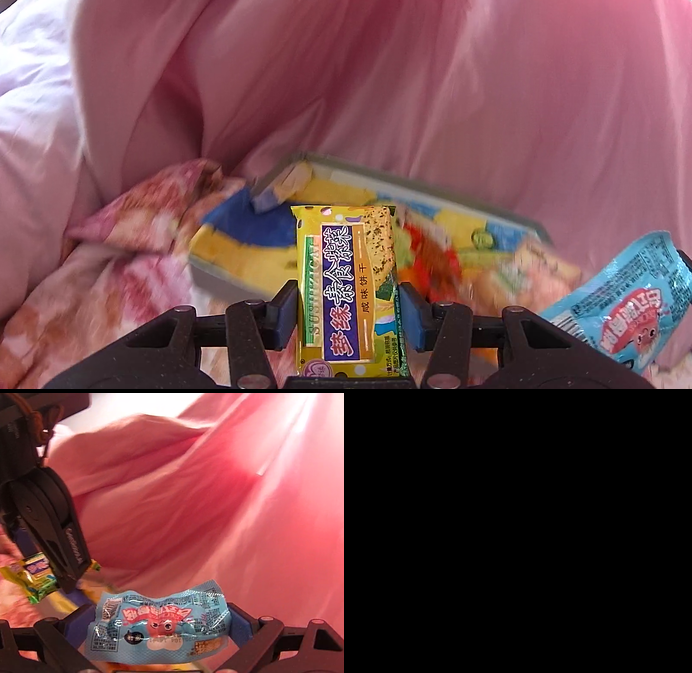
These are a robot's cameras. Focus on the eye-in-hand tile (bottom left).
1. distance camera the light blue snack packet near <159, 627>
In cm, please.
Approx. 11.5 cm.
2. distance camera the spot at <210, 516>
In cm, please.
Approx. 64.2 cm.
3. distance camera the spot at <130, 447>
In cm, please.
Approx. 50.4 cm.
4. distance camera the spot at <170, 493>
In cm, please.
Approx. 51.7 cm.
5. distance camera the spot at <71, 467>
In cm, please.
Approx. 45.8 cm.
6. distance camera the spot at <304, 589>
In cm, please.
Approx. 42.4 cm.
